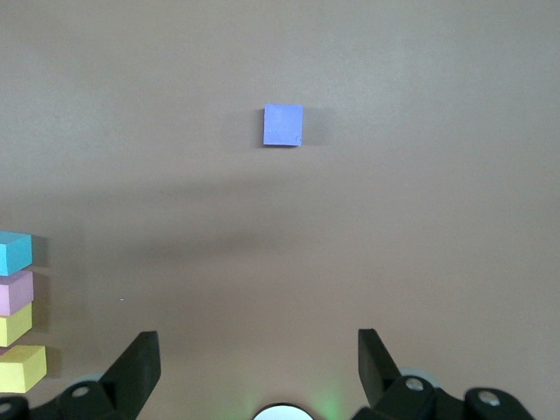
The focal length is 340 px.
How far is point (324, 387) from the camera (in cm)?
70.3
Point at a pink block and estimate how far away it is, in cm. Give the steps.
Location: (16, 286)
Edge pixels: (17, 272), (17, 311)
Span in the image = 311 - 272 = 39 px
Physical span ~ 7.2 cm
Depth = focal length * physical span / span in the image = 340 * 7.2 / 39 = 62.8 cm
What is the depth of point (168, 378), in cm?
70.6
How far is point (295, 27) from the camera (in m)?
0.547
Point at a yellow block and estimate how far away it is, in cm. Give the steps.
Location: (24, 362)
Edge pixels: (23, 346), (23, 392)
Span in the image = 392 - 346 = 46 px
Physical span ~ 8.6 cm
Depth = focal length * physical span / span in the image = 340 * 8.6 / 46 = 63.6 cm
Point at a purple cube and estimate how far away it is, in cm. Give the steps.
Location: (283, 118)
Edge pixels: (283, 104), (283, 145)
Span in the image = 145 - 104 = 41 px
Physical span ~ 6.3 cm
Depth = focal length * physical span / span in the image = 340 * 6.3 / 41 = 52.2 cm
